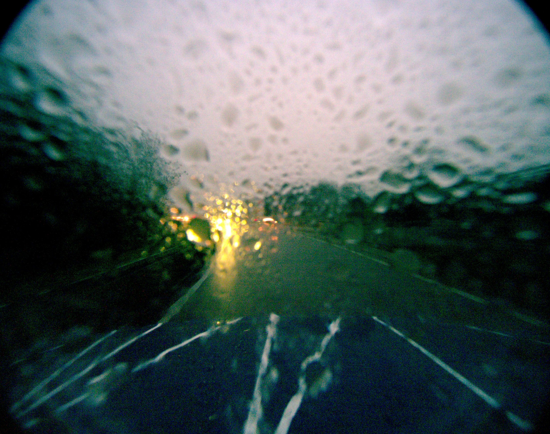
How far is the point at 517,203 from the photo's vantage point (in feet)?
92.4

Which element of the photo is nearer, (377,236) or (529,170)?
(377,236)

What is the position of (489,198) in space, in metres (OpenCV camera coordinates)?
(34.58, -3.29, 31.28)

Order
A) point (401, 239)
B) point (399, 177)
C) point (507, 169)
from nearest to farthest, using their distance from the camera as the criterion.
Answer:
point (401, 239)
point (507, 169)
point (399, 177)

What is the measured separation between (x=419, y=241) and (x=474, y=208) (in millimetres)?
35442

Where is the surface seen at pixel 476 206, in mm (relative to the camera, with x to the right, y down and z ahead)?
(32579, -2104, 31336)

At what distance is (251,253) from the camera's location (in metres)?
8.81

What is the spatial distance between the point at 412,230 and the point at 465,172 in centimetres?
9930

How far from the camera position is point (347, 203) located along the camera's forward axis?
5549 cm

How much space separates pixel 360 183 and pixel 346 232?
51.6 m

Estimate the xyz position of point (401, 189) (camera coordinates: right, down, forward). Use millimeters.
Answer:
(23553, -5455, 36225)

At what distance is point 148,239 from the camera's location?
19.5 m

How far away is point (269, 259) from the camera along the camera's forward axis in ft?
24.5

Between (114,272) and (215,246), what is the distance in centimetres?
588

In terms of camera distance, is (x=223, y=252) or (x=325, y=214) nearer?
(x=223, y=252)

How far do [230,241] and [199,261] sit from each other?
671cm

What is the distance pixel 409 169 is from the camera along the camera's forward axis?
36138 mm

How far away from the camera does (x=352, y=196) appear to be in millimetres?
56636

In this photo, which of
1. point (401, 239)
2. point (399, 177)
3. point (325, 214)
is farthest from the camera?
point (325, 214)

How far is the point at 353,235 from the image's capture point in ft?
33.9

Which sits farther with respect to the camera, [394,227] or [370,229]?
[370,229]

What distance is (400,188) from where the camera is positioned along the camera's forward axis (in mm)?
36737

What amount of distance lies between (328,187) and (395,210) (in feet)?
75.5
